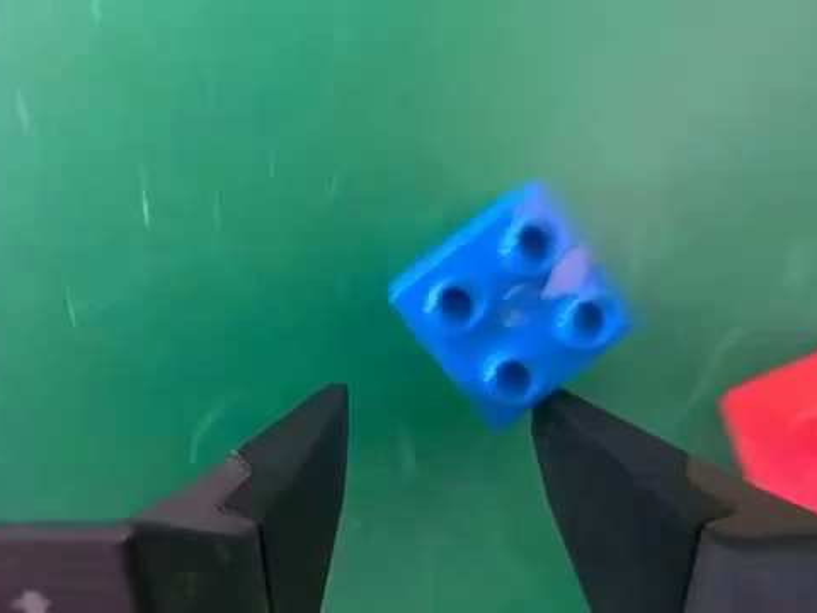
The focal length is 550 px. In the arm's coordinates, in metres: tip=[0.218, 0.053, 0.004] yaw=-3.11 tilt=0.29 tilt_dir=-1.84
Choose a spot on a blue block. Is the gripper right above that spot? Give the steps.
Blue block: pixel (508, 303)
Where the gripper would land: (433, 394)
Error right in the image ≈ 0.009 m
Error up in the image ≈ 0.022 m
Image right, in the arm's axes = (cos(yaw), sin(yaw)) = (cos(-3.11), sin(-3.11)) = (-1.000, -0.032)
Image up, in the arm's axes = (-sin(yaw), cos(yaw)) = (0.032, -1.000)
Move = error right × image right + error up × image up = 0.009 × (-1.000, -0.032) + 0.022 × (0.032, -1.000) = (-0.008, -0.022) m
Goal = tip + move = (0.218, 0.053) + (-0.008, -0.022) = (0.210, 0.031) m
Length of the move = √((-0.008)² + (-0.022)²) = 0.023 m
Lined up (within 0.02 m)? 0.023 ≥ 0.02, so no
